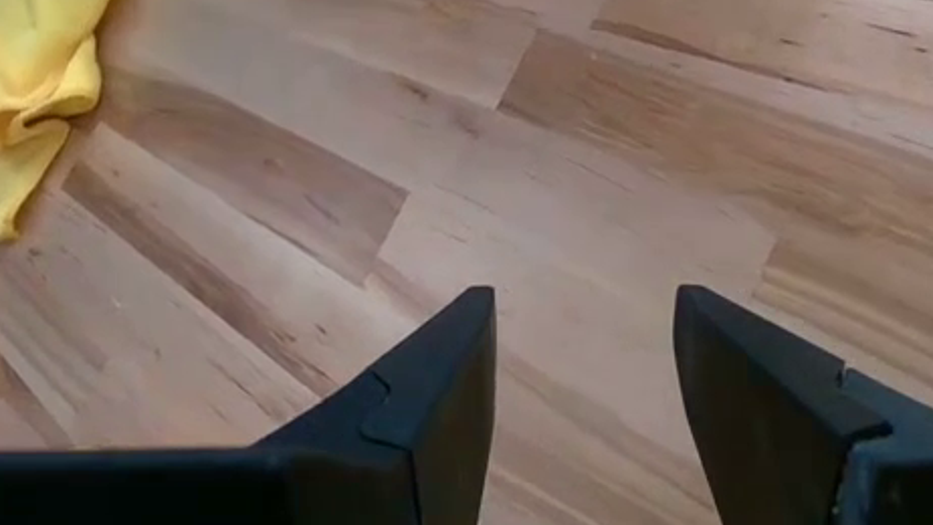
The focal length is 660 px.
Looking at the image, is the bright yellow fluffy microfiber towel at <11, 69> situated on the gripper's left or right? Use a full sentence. Measured against the claw, the bright yellow fluffy microfiber towel at <11, 69> lies left.
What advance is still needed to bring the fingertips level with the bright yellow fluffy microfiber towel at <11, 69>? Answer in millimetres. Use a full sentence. The approach-axis offset between the TCP and the bright yellow fluffy microfiber towel at <11, 69> is 287 mm.
